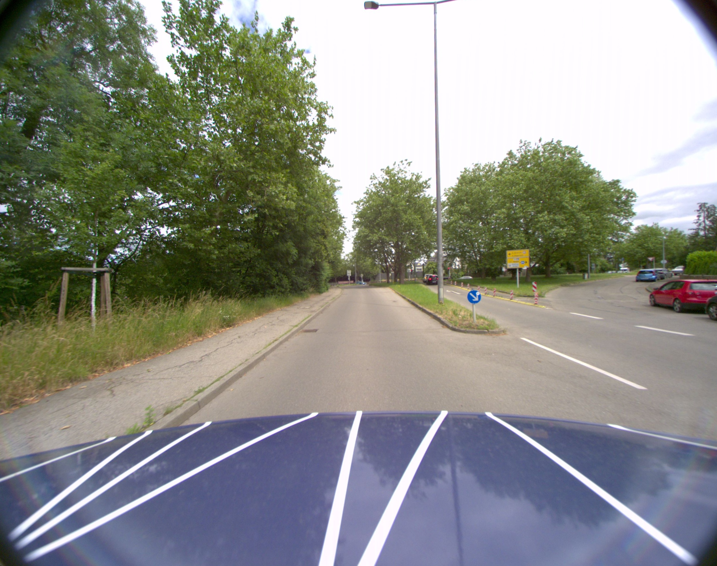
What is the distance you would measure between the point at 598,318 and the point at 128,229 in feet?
54.4

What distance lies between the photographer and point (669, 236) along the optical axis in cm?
6174

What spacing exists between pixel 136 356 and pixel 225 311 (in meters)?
3.27

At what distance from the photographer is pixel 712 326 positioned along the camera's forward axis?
8625mm

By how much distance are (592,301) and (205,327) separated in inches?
887

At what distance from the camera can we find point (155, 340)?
542 centimetres

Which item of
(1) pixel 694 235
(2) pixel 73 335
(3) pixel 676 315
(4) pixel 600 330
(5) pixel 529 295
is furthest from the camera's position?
(1) pixel 694 235

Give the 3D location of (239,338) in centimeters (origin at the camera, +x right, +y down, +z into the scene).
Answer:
(-324, 142, 680)

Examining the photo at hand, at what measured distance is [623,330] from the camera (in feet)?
26.2

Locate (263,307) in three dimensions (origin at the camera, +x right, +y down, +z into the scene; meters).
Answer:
(-3.92, 0.87, 10.20)

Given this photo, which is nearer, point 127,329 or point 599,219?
point 127,329

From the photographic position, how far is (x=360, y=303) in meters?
16.5

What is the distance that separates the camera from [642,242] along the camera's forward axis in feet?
214

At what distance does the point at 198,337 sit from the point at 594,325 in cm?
1252

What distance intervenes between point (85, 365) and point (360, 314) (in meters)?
8.75

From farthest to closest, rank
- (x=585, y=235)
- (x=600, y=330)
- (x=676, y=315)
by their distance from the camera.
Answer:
1. (x=585, y=235)
2. (x=676, y=315)
3. (x=600, y=330)

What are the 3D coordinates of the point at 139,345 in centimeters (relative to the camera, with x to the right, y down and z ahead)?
(-418, 113, 479)

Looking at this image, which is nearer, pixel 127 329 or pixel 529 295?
pixel 127 329

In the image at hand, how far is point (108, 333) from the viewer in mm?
4477

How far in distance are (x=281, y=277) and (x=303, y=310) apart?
8.44 feet

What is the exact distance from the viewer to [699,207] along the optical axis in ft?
92.0

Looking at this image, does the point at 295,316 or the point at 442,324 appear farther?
the point at 295,316

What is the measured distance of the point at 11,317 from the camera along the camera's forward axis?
719cm
